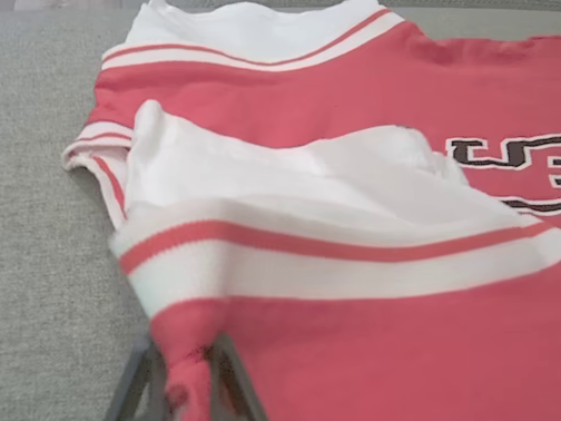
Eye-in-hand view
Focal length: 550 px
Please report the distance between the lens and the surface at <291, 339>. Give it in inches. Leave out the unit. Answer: 4.8
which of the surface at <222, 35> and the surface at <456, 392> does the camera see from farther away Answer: surface at <222, 35>
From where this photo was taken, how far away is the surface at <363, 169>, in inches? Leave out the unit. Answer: 7.8
